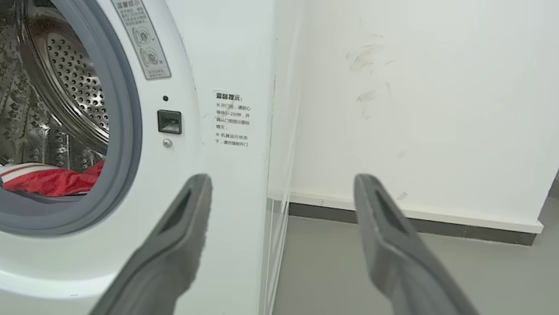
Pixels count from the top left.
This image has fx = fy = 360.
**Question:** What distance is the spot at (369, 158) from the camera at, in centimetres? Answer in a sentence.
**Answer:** The distance from the camera to the spot at (369, 158) is 95.0 centimetres.

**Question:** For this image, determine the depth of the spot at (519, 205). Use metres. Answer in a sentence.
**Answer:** In this image, the depth of the spot at (519, 205) is roughly 0.928 metres.

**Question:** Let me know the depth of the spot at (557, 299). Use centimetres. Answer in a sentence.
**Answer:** Measured from the camera, the spot at (557, 299) is 81.4 centimetres away.

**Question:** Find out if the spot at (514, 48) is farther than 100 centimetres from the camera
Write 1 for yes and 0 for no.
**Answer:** 0

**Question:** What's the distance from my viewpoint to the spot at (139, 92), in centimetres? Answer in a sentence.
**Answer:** The spot at (139, 92) is at a depth of 33.4 centimetres.

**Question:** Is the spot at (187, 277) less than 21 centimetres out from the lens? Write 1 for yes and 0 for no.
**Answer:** 1

